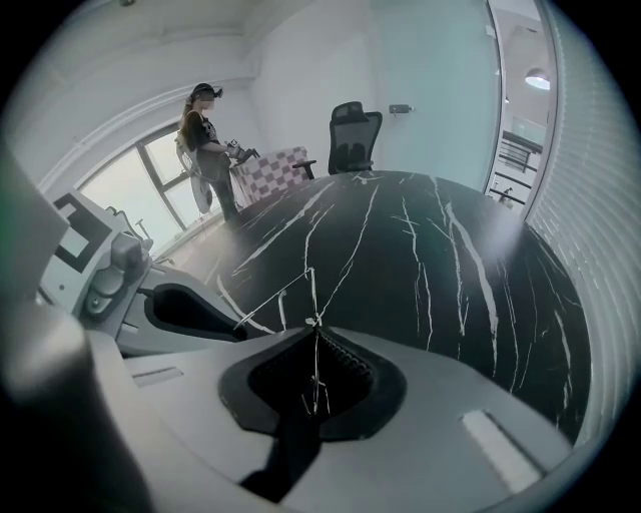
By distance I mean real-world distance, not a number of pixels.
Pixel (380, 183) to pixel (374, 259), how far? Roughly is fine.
29 centimeters
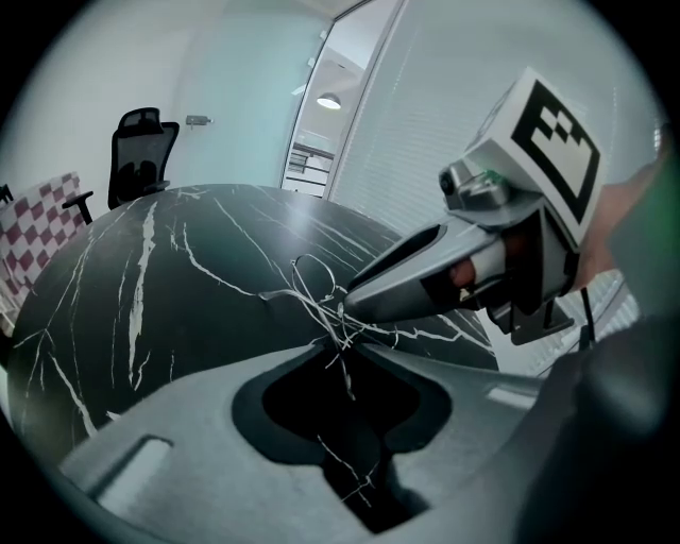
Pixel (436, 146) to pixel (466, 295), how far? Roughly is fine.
58 centimeters
